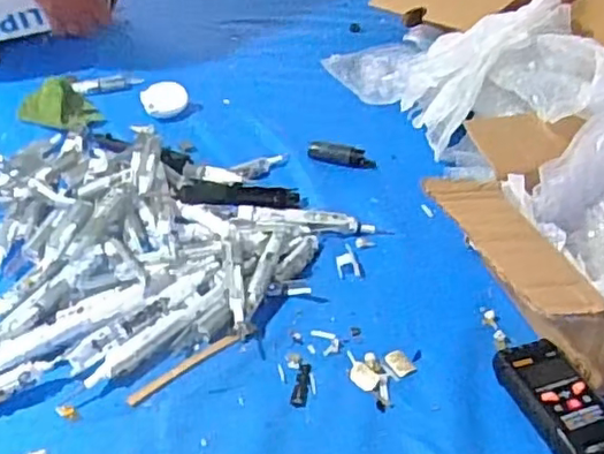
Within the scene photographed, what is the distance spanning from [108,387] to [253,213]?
0.243 meters

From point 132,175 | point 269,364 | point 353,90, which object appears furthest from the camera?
point 353,90

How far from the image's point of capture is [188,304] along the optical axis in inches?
24.48

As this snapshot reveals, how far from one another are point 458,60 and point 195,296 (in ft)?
1.323

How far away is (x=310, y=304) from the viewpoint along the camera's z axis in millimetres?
646

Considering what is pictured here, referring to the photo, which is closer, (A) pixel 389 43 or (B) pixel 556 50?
(B) pixel 556 50

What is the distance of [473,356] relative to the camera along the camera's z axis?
0.599 metres

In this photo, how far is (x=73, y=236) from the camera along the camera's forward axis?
67.8cm

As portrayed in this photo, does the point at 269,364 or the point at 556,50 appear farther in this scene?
the point at 556,50

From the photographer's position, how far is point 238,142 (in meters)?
0.908

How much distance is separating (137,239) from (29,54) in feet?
1.702

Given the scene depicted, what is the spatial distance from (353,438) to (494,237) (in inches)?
7.65

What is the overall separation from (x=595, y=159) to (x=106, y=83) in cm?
66.1

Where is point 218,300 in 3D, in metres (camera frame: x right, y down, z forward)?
(-0.076, 0.067, 0.631)

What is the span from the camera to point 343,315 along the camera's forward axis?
0.640 meters

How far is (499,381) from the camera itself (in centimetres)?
56.9

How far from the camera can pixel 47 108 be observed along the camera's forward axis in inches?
35.66

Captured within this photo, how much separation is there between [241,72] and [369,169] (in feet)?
0.932

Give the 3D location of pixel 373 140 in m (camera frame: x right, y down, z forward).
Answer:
(0.093, -0.113, 0.894)

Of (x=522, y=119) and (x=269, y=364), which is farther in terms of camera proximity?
(x=522, y=119)

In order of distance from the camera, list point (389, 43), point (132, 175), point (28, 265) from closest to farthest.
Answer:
1. point (28, 265)
2. point (132, 175)
3. point (389, 43)

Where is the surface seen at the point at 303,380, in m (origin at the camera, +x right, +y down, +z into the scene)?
(0.001, 0.128, 0.577)

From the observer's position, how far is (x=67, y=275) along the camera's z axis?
0.651 metres
